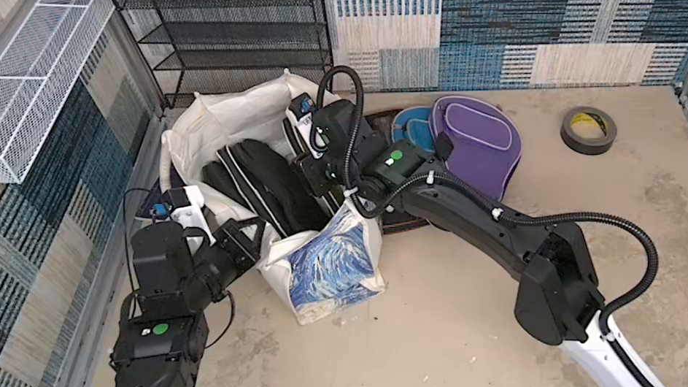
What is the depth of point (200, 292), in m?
0.663
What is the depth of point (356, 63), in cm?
120.4
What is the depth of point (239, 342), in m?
0.890
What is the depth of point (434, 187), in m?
0.667
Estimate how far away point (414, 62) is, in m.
1.213
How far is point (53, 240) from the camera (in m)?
0.897
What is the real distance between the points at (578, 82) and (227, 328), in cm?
92.1
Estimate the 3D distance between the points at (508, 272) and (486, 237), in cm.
5.0
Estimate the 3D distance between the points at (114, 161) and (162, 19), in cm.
29.5
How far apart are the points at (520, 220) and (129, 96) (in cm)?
90.9
